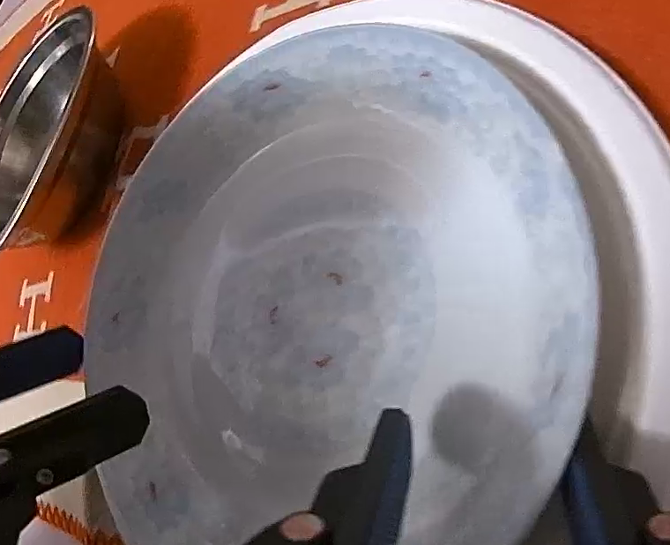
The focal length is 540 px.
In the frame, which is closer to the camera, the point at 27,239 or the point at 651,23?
the point at 651,23

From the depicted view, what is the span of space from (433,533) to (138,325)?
0.132 metres

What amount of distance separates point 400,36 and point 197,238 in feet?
0.338

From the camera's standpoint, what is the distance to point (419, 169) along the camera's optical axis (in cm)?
15.5

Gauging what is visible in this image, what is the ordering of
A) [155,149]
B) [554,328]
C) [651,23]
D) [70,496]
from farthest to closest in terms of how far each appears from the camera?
[70,496] > [155,149] > [651,23] > [554,328]

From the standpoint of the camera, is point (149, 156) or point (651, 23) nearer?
point (651, 23)

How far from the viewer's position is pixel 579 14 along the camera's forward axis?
151 millimetres

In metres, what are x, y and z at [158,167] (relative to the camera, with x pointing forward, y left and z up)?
(0.201, 0.071, 0.040)

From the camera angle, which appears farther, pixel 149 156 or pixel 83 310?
pixel 83 310

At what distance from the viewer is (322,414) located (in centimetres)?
15.8

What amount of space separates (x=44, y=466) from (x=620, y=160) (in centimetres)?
16.7

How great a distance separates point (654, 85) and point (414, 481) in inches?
5.27

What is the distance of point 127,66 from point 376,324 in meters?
0.248

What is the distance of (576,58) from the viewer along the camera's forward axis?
0.421ft

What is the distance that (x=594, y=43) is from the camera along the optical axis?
5.75 inches

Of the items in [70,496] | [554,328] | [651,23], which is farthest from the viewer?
[70,496]

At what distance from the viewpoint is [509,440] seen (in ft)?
0.388

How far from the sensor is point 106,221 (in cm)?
26.1

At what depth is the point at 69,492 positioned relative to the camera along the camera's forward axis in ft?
0.770

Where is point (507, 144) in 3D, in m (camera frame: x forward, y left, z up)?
(0.128, -0.042, 0.033)

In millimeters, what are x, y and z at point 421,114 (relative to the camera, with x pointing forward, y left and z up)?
(152, -24, 46)

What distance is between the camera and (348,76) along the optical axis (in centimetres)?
16.5
